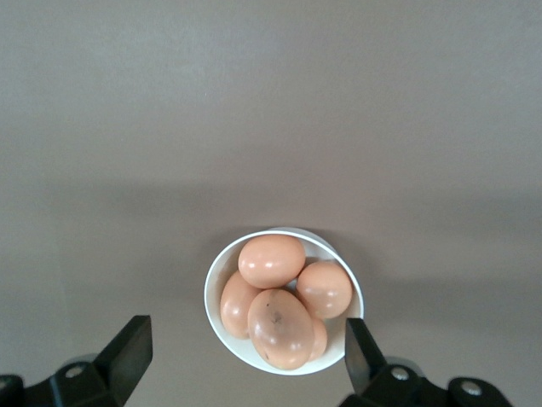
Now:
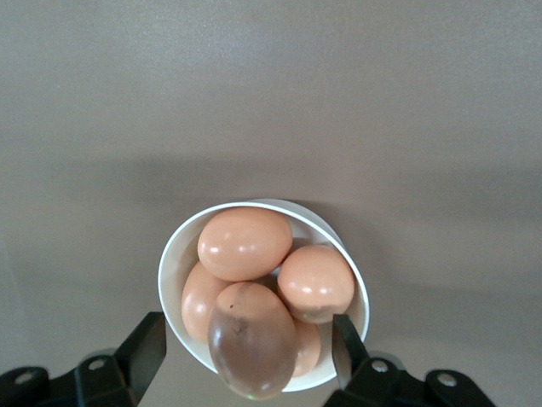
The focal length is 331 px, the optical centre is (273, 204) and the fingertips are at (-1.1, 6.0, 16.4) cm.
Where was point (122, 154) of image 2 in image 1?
[168, 190]
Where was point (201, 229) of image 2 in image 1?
[239, 251]
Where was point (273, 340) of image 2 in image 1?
[298, 329]
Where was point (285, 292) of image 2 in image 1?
[303, 295]
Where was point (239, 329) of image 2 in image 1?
[275, 320]
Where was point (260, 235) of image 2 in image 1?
[283, 254]
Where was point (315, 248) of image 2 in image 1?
[323, 264]
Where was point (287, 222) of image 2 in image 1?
[301, 245]
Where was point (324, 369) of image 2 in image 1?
[330, 356]
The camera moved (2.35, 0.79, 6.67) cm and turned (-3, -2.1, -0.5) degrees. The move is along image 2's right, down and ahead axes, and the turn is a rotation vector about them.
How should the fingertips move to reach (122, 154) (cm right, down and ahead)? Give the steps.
In image 1: (168, 190)
Lens distortion: small
With the camera's turn undone = (168, 190) rotated by (3, 2.1, 0.5) degrees = (181, 172)
Disparity in x = 181 - 122 = 59 px
Pixels from centre = 181 - 273 = -92 px
Depth = (focal length * move right - pixels from centre * move ahead) / disparity = (331 * 2.35 - (-92) * 6.67) / 59 = (777.85 - (-613.64)) / 59 = 1391.49 / 59 = 23.6 cm
Right of the camera = (x - centre x) * depth / focal length = (122 - 273) * 23.6 / 331 = -10.8 cm
Down from the camera = (y - centre y) * depth / focal length = (154 - 204) * 23.6 / 331 = -3.6 cm
From the fingertips = (right, down, depth) - fingertips = (-10.8, -3.6, 23.6) - (-1.1, 6.0, 16.4) = (-9.7, -9.6, 7.2) cm
Between the fingers? no
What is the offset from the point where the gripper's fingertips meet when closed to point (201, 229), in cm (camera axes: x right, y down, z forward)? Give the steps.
In image 1: (239, 251)
Lens distortion: small
With the camera's turn undone = (239, 251) rotated by (3, 2.1, 0.5) degrees = (251, 233)
Disparity in x = 251 - 201 = 50 px
Pixels from centre = 251 - 273 = -22 px
Depth = (focal length * move right - pixels from centre * move ahead) / disparity = (331 * 2.35 - (-22) * 6.67) / 50 = (777.85 - (-146.74)) / 50 = 924.59 / 50 = 18.5 cm
Right of the camera = (x - centre x) * depth / focal length = (201 - 273) * 18.5 / 331 = -4.0 cm
Down from the camera = (y - centre y) * depth / focal length = (229 - 204) * 18.5 / 331 = 1.4 cm
From the fingertips = (right, down, depth) - fingertips = (-4.0, 1.4, 18.5) - (-1.1, 6.0, 16.4) = (-2.9, -4.6, 2.1) cm
Between the fingers? no
